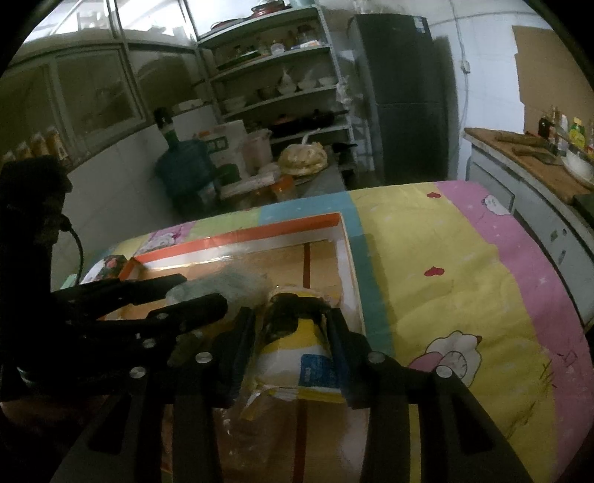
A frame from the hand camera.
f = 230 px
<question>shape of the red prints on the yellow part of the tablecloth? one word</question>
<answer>Heart</answer>
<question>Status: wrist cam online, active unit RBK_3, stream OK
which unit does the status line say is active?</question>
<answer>The active unit is RBK_3.</answer>
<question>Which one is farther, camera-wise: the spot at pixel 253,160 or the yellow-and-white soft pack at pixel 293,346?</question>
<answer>Farther: the spot at pixel 253,160</answer>
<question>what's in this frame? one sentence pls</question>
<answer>A black gripper is over a shallow box holding plastic-wrapped items, on a colorful cartoon-print tablecloth in a kitchen with shelves and a dark fridge behind.</answer>
